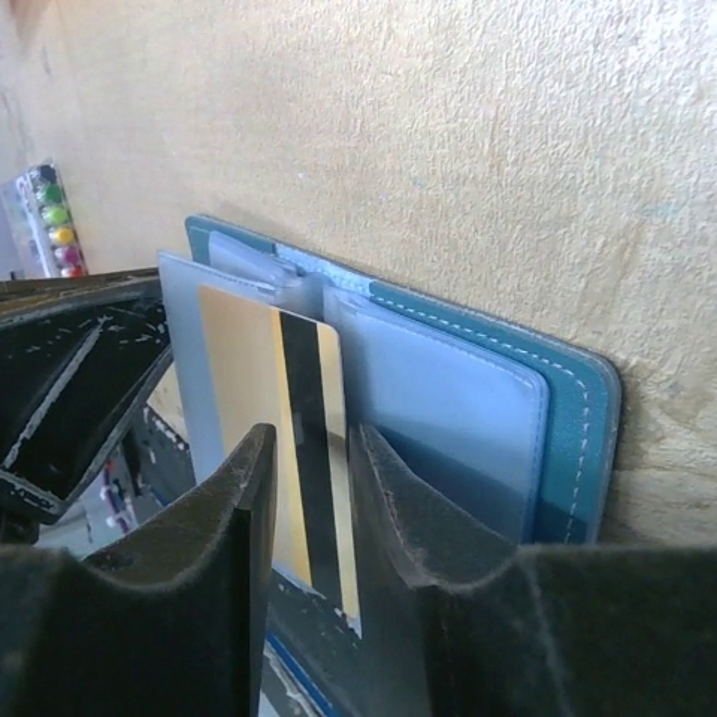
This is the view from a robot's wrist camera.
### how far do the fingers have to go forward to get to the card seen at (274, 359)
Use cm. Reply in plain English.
In the pointing direction, the distance still to close between the jaws and the card is 1.8 cm.

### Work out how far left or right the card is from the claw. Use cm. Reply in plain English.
The left-right offset of the card with respect to the end effector is 0.9 cm left.

